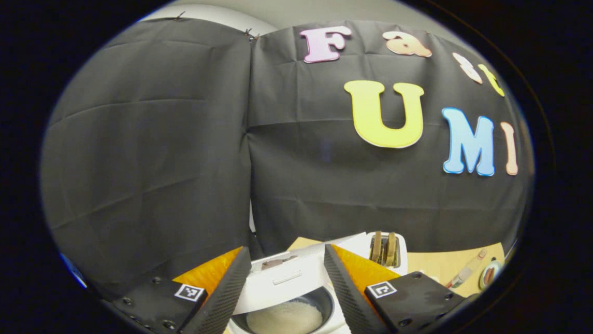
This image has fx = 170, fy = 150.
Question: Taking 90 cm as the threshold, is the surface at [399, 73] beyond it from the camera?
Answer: No.

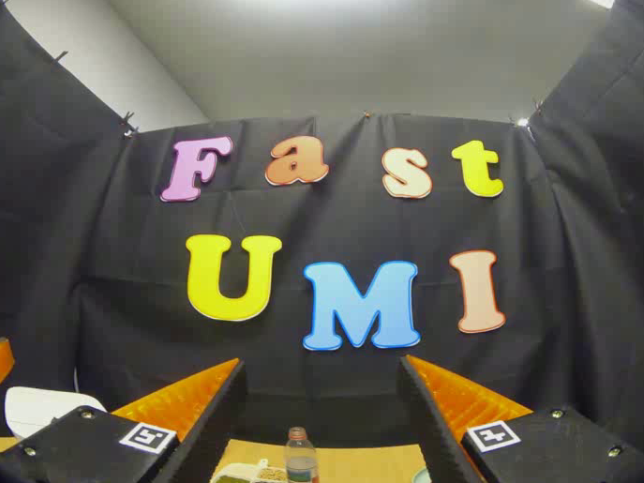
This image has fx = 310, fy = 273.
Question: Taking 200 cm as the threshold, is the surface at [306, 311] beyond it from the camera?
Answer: No.

